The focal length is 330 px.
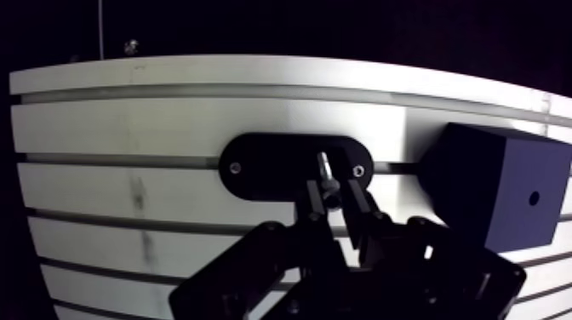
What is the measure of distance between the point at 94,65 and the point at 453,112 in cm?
26.8

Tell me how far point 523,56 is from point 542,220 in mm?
142

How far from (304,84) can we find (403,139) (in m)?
0.082

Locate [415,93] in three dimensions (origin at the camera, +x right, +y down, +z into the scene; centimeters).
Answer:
(10.1, -5.0, 21.3)

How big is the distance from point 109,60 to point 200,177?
110 millimetres

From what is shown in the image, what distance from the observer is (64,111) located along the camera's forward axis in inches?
8.34

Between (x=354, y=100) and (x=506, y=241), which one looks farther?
(x=354, y=100)

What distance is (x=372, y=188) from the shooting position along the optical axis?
9.04 inches

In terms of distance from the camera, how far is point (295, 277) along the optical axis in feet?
0.809

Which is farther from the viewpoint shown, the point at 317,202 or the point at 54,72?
the point at 54,72

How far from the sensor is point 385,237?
0.379ft

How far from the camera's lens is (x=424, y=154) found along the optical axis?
8.84 inches

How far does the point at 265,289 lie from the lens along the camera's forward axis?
0.124 metres

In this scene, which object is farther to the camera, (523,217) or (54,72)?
(54,72)

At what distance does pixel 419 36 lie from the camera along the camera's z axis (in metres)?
0.207

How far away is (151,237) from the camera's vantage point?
0.777ft

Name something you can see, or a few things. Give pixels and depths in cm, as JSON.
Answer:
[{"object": "small screw", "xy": [235, 168], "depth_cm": 21.2}, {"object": "black oval plate", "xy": [263, 166], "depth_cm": 21.1}, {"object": "bolt", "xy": [325, 166], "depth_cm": 19.6}]

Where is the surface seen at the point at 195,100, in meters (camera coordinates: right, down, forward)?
(-0.053, -0.043, 0.213)
